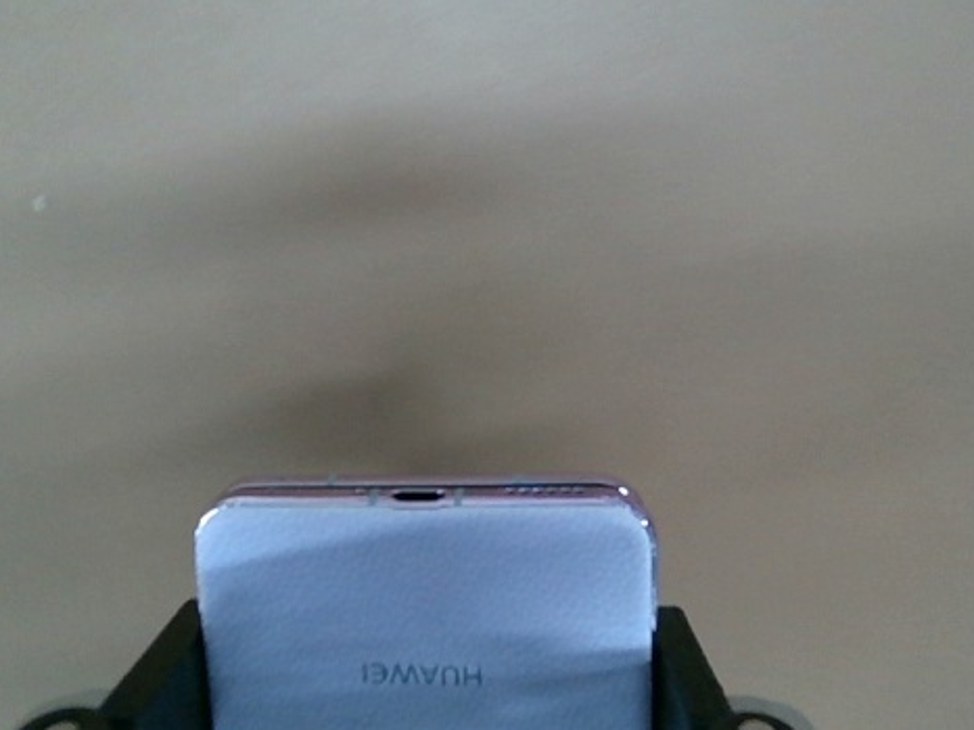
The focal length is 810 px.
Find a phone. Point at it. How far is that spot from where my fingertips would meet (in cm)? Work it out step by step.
Where the fingertips would meet: at (434, 631), depth ≈ 16.4 cm
Phone: at (429, 645), depth ≈ 12.9 cm
Ahead = object depth - fingertip depth = 12.9 - 16.4 = -3.5 cm
Right of the fingertips ≈ 0.1 cm
Down from the fingertips ≈ -1.1 cm
Straight-line distance = sqrt(ahead^2 + right^2 + down^2) = sqrt((-3.5)^2 + 0.1^2 + (-1.1)^2) = 3.7 cm
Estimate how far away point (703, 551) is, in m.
0.31
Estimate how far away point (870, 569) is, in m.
0.32
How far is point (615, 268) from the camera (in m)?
0.28
